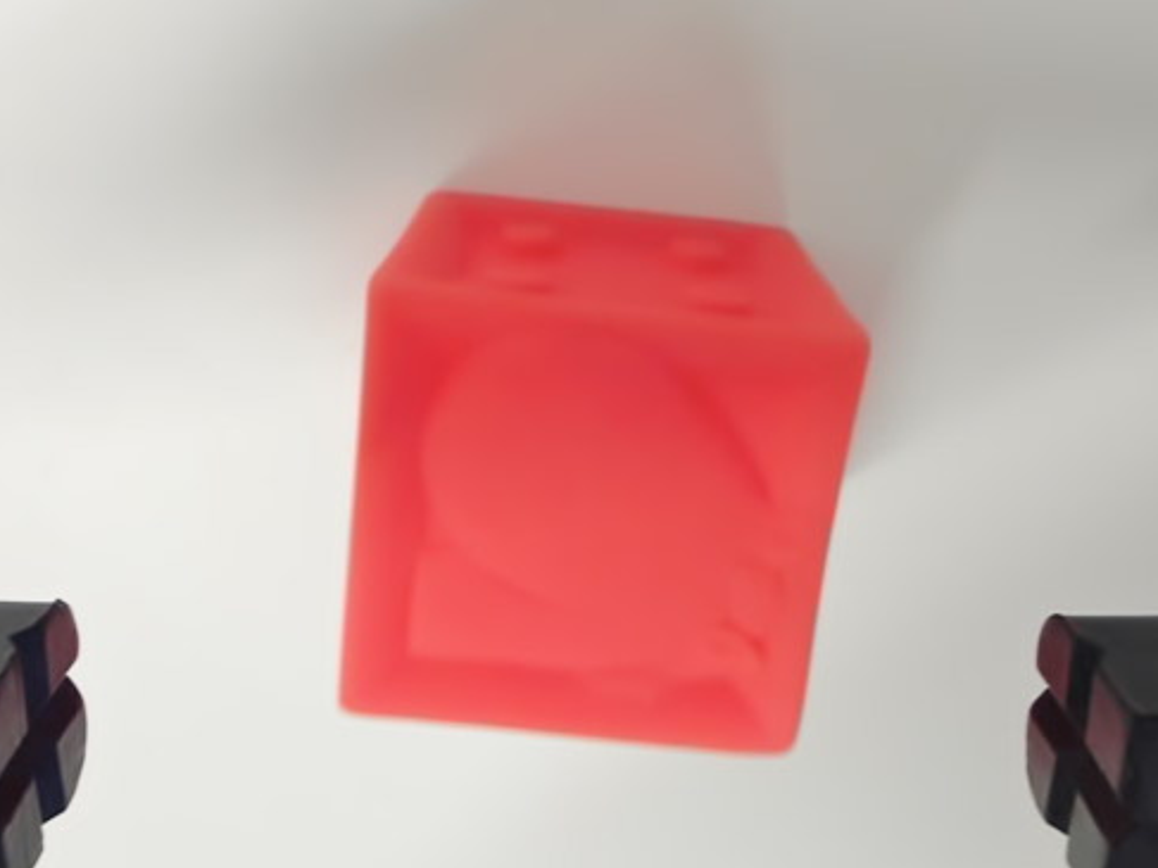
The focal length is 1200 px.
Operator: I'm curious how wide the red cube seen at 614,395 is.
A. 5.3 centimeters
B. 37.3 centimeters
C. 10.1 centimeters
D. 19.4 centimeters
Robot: A
